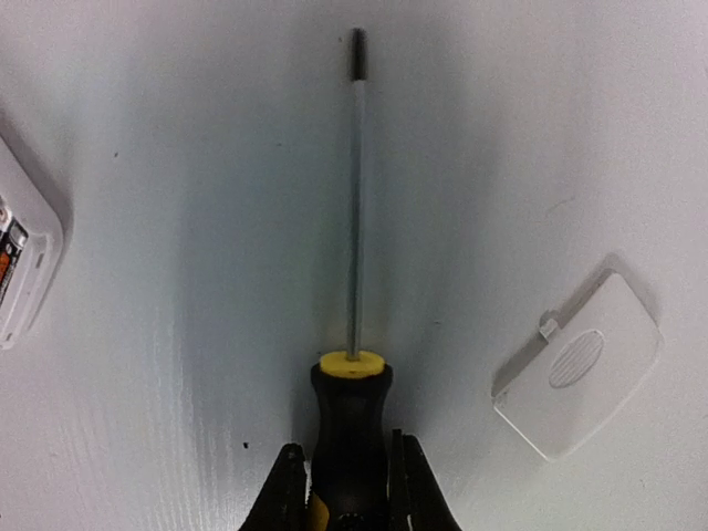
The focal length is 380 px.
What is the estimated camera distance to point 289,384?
9.3cm

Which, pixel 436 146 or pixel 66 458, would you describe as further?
pixel 66 458

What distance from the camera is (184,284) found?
0.295 ft

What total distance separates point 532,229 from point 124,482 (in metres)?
0.152

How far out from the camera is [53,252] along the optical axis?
0.286 feet

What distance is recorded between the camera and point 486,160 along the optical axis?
8.2 centimetres

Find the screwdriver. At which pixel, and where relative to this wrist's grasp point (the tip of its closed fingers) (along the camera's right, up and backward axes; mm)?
(352, 413), offset (2, 19, 13)

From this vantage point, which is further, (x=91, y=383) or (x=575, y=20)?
(x=91, y=383)

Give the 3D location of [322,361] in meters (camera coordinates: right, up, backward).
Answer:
(-0.006, -0.023, -0.089)

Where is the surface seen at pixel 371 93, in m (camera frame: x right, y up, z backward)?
(0.006, 0.039, -0.080)

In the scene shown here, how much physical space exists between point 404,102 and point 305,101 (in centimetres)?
2.2

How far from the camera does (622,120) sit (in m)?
0.078

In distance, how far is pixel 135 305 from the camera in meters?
0.092

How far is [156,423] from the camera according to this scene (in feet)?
0.322

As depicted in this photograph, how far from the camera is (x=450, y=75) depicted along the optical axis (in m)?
0.079

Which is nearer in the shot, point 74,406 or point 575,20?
point 575,20

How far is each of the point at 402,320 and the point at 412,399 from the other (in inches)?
0.87

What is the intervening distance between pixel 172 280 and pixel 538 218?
0.302ft
